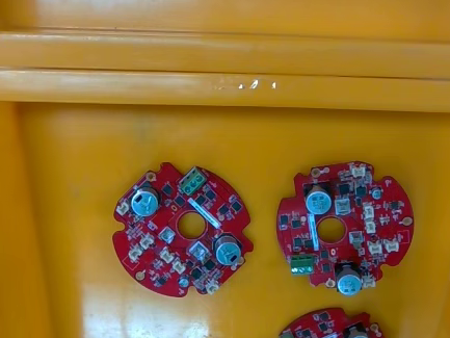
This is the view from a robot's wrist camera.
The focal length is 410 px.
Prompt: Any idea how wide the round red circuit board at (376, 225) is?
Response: 8.6 centimeters

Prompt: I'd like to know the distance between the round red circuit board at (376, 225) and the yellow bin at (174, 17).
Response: 18.3 centimeters

